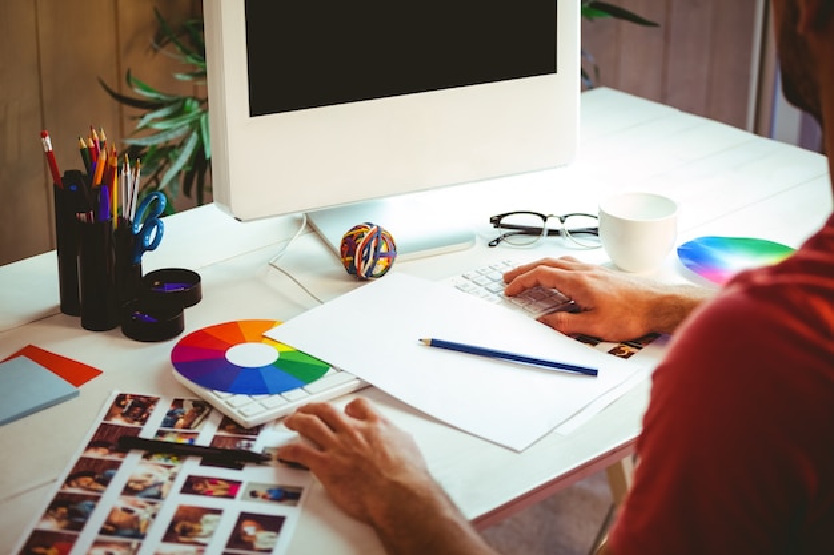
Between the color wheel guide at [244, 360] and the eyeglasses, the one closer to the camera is the color wheel guide.
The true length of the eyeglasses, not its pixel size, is 0.4 ft.
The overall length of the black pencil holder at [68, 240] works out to 0.5 ft.
